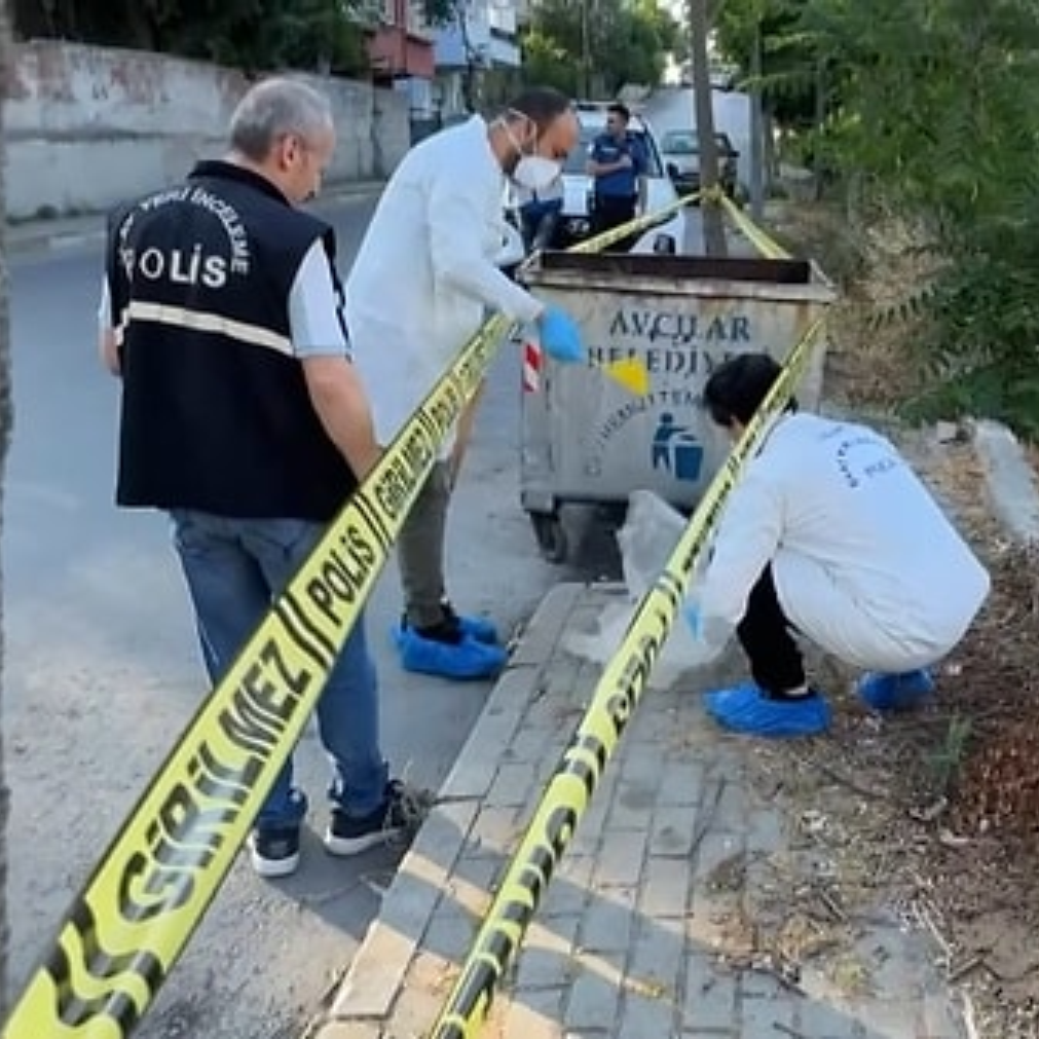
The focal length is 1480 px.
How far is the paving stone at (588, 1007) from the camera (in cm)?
298.2
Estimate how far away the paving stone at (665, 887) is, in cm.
341.8
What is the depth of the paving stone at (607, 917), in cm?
327.9
